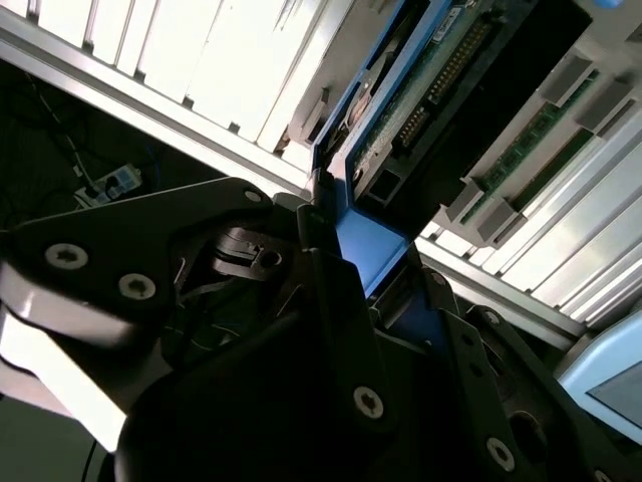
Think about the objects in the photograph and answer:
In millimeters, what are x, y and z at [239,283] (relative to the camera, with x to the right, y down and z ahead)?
(-22, 12, 111)

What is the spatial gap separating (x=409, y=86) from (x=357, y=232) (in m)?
0.052

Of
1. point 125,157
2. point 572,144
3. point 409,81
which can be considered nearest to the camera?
point 409,81

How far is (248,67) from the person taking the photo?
0.968 feet

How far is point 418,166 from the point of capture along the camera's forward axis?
118 mm

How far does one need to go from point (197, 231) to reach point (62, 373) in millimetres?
38

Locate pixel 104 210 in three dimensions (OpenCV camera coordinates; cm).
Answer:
(-4.4, -0.6, 8.0)

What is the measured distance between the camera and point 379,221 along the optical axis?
0.407 feet

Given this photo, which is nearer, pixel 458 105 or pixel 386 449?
pixel 386 449

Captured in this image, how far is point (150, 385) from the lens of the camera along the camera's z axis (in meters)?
0.066

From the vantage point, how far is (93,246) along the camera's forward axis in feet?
0.235

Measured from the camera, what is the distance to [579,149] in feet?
0.971

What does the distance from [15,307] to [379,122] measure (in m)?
0.122

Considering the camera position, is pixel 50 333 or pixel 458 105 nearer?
pixel 50 333

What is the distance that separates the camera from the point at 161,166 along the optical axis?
122.1cm

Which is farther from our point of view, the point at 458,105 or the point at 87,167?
the point at 87,167

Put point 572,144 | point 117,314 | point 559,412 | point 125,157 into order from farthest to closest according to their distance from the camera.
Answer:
point 125,157 > point 572,144 > point 559,412 > point 117,314

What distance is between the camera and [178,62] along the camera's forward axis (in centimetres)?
29.5

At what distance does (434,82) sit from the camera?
4.58 inches

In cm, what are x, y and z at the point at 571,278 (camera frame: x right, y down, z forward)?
(24.4, 3.9, 38.2)

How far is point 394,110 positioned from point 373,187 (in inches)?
1.25

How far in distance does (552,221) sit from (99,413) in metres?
0.379

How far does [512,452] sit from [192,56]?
0.310 metres
